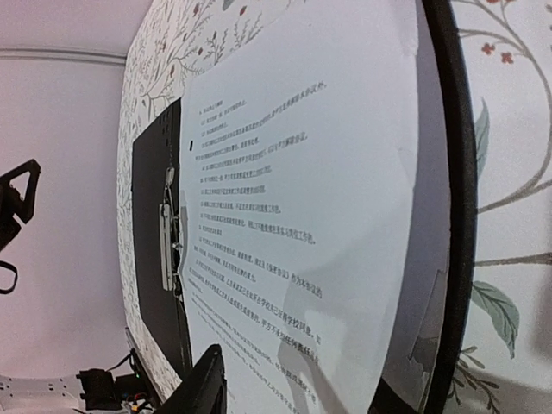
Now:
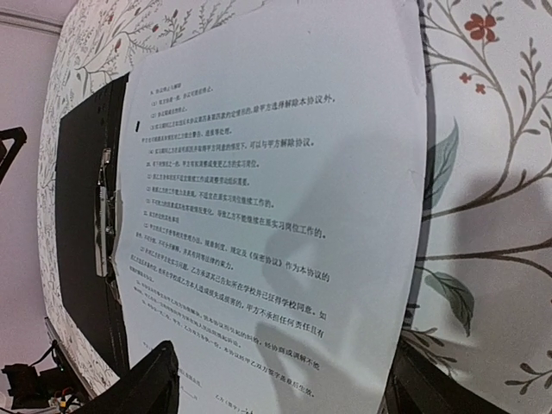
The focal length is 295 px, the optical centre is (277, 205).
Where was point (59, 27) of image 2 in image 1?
[124, 58]
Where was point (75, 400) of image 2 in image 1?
[148, 405]
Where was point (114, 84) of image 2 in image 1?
[173, 106]
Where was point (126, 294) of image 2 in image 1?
[189, 307]
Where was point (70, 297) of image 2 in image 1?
[146, 309]
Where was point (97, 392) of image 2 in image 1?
[167, 397]
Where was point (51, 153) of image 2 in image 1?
[126, 176]
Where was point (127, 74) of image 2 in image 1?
[181, 97]
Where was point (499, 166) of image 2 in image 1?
[540, 148]
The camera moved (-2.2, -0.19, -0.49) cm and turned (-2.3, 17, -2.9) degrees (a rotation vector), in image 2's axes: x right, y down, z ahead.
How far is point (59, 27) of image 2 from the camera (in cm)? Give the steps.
In image 1: (124, 58)
Lens distortion: too large to triangulate
Depth ≈ 48.8 cm
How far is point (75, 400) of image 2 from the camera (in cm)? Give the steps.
In image 1: (148, 405)
Lens distortion: too large to triangulate
Depth ≈ 38.4 cm
